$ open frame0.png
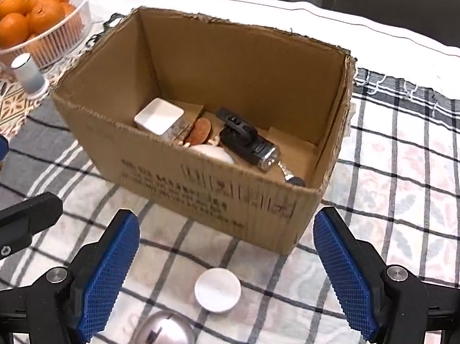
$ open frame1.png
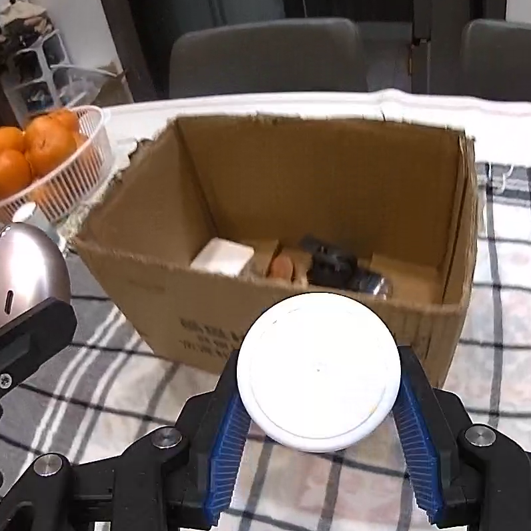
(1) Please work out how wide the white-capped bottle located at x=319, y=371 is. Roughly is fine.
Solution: About 4 centimetres
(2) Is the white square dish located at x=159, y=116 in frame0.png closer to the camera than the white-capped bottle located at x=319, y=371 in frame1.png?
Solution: No
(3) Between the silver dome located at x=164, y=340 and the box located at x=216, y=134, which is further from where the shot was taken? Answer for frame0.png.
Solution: The box
